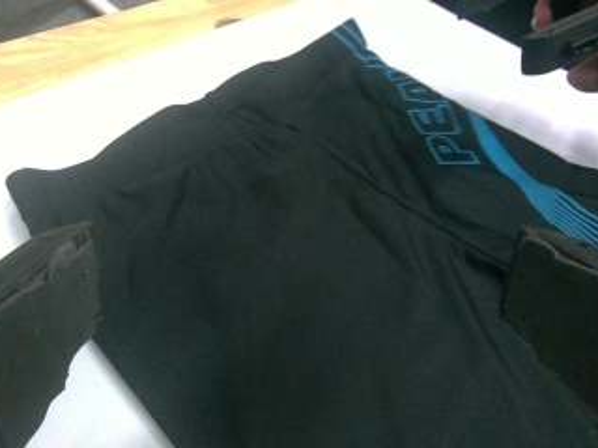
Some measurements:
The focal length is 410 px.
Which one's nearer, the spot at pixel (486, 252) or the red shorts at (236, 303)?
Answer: This photo doesn't show any red shorts.
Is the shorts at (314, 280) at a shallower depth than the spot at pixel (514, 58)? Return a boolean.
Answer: True
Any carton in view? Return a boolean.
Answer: False
